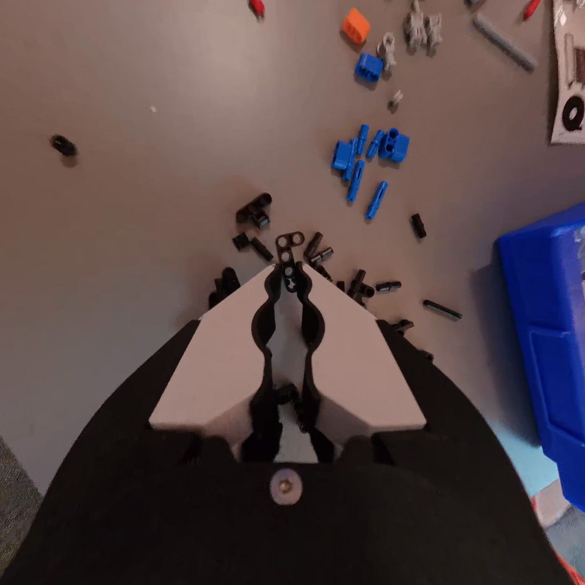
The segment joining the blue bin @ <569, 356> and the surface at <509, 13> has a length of 226 mm.
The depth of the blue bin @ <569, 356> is 168 mm.
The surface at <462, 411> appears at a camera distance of 67 mm.
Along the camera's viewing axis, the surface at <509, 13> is 190 mm out.
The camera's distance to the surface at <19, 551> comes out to 44 mm.
